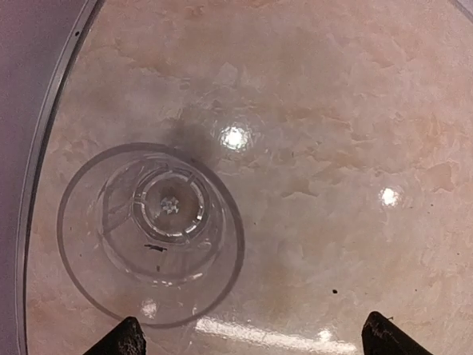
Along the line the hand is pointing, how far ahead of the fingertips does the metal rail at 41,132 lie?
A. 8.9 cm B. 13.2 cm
B
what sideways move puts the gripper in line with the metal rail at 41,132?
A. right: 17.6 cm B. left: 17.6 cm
B
